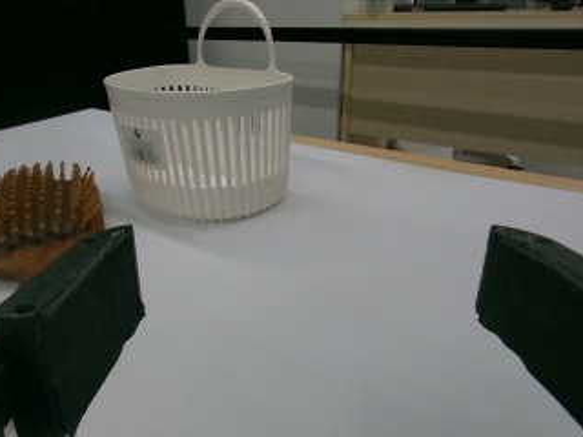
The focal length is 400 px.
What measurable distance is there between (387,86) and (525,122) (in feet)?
1.495

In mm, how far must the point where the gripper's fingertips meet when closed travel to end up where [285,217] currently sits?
208

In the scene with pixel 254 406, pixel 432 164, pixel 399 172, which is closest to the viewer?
pixel 254 406

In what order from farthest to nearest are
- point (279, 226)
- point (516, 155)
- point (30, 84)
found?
point (516, 155) → point (30, 84) → point (279, 226)

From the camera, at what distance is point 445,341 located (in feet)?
0.660

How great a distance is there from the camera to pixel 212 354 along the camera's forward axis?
191 millimetres

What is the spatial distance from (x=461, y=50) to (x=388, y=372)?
1.314 m

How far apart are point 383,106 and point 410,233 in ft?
4.155

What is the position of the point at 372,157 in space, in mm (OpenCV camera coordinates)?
(90, -69, 450)

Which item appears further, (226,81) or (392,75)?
(392,75)

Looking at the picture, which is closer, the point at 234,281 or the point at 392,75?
the point at 234,281

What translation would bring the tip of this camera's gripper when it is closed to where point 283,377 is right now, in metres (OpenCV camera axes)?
(-0.007, 0.066, 0.067)

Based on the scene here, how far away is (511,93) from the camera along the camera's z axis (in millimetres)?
1247

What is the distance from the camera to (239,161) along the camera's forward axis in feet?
0.955

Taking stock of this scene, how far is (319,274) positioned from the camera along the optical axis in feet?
0.825

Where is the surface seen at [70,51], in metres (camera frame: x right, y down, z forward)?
(-0.618, -0.466, 1.069)

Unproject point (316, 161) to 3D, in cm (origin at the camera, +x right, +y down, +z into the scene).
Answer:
(2.6, -6.3, 43.7)

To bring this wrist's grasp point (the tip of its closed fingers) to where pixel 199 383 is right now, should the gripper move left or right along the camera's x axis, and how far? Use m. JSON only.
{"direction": "left", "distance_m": 0.045}

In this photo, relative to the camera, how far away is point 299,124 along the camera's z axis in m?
1.624

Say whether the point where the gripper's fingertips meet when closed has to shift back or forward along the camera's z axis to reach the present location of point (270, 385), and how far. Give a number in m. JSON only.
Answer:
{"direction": "forward", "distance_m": 0.064}

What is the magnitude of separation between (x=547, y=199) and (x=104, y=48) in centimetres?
125.3

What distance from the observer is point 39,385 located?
59mm

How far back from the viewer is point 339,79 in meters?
1.468

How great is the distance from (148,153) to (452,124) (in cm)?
130.2

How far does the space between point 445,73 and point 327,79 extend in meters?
0.413

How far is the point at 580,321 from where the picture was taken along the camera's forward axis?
7.3 cm

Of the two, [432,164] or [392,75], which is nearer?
[432,164]
